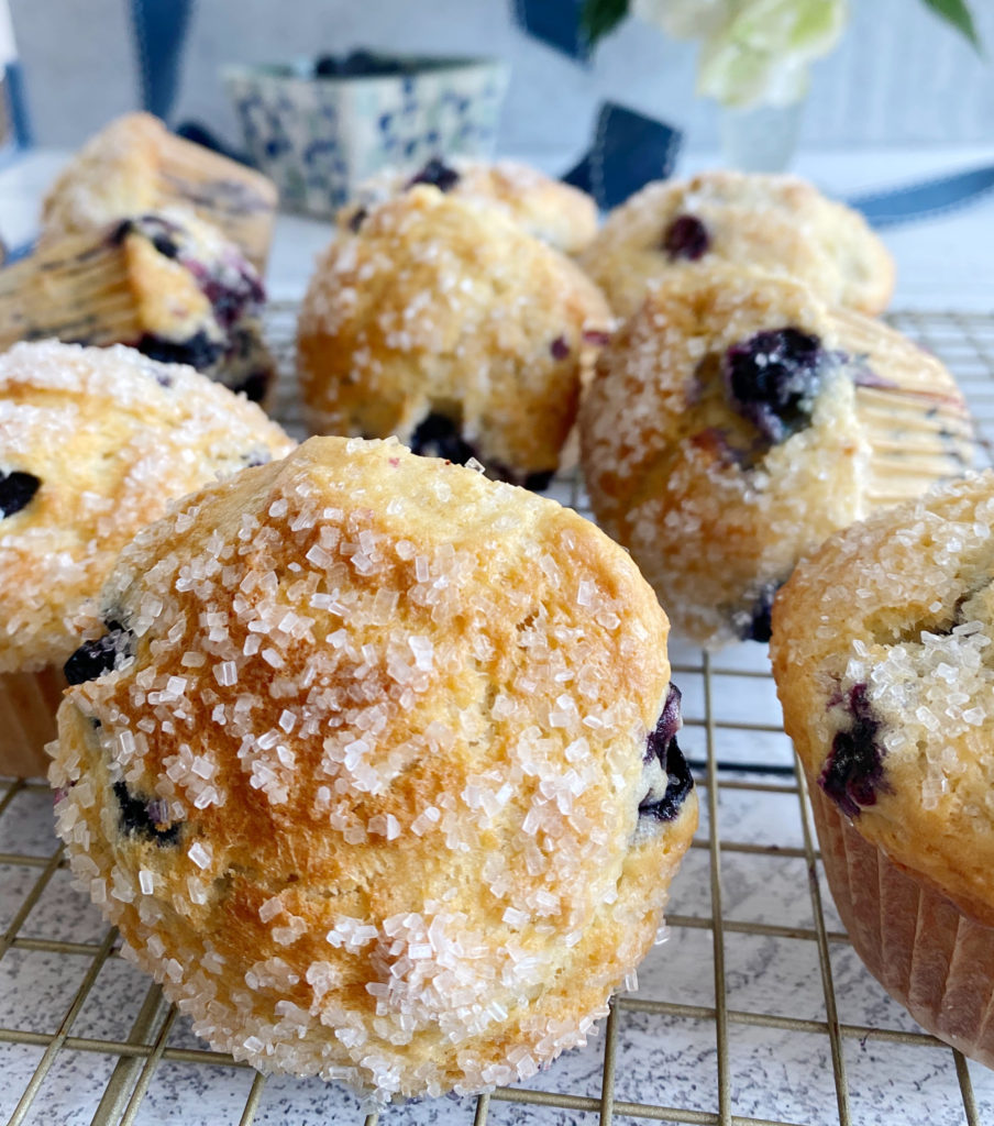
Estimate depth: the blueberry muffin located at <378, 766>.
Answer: 180 mm or so.
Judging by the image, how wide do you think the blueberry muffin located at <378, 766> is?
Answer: roughly 76 mm
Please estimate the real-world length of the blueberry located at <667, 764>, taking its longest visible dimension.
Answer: Probably 16 mm.
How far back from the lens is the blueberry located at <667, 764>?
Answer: 190 mm, roughly.
